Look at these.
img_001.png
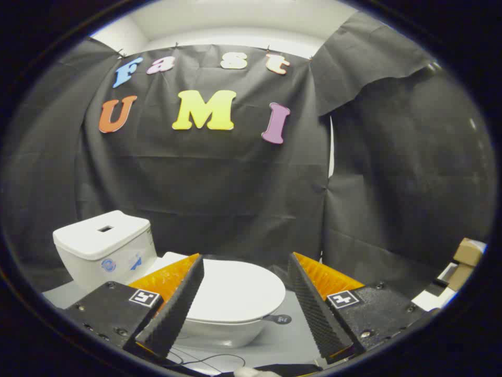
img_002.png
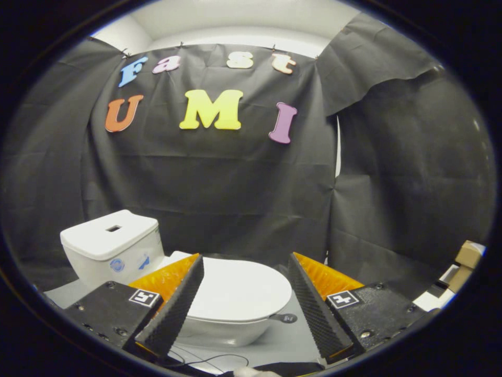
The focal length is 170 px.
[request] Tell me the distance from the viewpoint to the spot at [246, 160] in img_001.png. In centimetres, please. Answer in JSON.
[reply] {"value_cm": 103.9}
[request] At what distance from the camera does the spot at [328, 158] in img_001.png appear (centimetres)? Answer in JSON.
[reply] {"value_cm": 96.2}
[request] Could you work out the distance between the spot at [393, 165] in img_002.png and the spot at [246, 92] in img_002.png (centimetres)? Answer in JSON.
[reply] {"value_cm": 98.0}
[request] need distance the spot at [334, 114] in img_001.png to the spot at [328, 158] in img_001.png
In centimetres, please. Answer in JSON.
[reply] {"value_cm": 34.2}
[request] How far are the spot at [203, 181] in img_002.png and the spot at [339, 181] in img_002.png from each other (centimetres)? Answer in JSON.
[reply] {"value_cm": 86.1}
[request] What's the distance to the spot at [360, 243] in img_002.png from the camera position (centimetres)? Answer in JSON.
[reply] {"value_cm": 70.1}
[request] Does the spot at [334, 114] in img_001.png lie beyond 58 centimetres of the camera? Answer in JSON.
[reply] {"value": true}
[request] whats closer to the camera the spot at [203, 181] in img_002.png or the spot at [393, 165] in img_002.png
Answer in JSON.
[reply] {"value": "spot at [393, 165] in img_002.png"}
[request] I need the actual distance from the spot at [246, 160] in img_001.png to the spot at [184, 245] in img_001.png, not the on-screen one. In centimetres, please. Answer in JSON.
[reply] {"value_cm": 79.7}
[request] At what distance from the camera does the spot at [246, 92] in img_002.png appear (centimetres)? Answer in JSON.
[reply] {"value_cm": 93.4}
